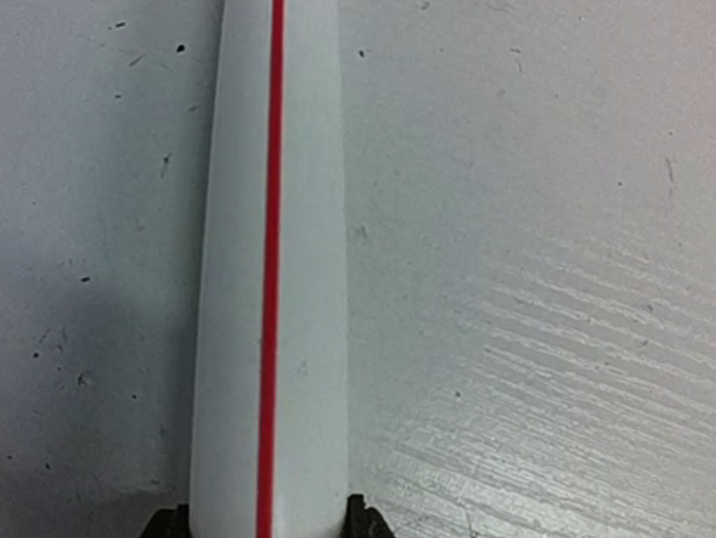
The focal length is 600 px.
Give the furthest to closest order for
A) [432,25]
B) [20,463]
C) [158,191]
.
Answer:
[432,25], [158,191], [20,463]

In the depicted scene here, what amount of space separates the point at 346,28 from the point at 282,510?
0.353 feet

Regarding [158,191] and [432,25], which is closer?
[158,191]

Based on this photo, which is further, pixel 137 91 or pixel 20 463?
pixel 137 91

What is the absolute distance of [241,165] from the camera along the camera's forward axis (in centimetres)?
11.3

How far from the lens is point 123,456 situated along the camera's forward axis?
100mm

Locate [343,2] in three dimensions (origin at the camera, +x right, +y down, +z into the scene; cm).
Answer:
(-0.2, -6.6, 13.8)

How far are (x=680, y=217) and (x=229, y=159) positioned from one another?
0.339ft

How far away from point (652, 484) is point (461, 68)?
0.10 m

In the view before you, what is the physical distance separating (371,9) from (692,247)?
9.6 centimetres

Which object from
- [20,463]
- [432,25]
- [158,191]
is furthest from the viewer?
[432,25]

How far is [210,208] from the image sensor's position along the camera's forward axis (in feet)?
0.37

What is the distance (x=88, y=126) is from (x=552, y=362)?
111mm

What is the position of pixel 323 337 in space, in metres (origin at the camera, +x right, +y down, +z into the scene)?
(-0.006, 0.012, 0.105)

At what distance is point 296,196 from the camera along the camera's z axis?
111 millimetres

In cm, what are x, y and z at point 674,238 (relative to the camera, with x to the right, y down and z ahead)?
(7.4, -0.6, 12.5)

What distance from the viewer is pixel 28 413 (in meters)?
0.10

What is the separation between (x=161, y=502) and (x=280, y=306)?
42mm

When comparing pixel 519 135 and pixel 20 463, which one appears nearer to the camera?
pixel 20 463

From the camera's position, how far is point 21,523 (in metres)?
0.09

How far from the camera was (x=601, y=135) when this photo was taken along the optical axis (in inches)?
5.21

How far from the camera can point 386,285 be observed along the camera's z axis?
0.381 ft

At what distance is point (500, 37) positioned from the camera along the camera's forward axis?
0.14 metres
